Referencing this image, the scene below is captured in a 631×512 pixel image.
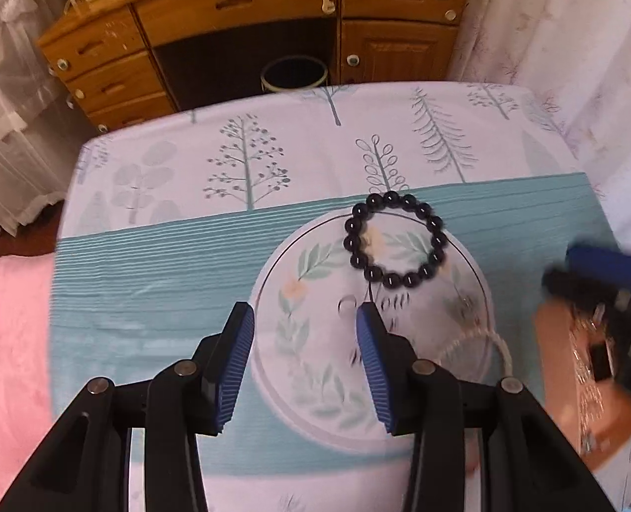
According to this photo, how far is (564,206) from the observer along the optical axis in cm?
26.5

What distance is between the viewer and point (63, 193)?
0.904 m

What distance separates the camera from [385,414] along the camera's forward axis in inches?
2.96

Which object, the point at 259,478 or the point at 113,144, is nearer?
the point at 259,478

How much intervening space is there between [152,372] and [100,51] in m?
0.842

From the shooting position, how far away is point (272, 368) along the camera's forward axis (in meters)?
0.226

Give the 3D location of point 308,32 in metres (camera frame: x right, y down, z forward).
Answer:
(-0.014, -0.564, 0.625)

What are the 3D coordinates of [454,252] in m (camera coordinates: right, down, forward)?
(0.124, -0.002, 0.254)

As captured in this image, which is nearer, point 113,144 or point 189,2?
point 113,144

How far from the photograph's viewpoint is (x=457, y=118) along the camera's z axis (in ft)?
1.018

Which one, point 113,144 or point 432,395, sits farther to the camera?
point 113,144

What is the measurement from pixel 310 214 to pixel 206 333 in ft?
0.450

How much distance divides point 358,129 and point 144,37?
27.10 inches

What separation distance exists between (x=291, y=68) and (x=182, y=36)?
328mm

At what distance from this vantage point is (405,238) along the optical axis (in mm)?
260

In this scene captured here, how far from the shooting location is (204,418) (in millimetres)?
68

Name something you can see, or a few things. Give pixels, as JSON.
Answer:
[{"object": "orange tray", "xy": [558, 361]}, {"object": "black bead bracelet", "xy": [395, 242]}]

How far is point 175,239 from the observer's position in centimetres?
26.6
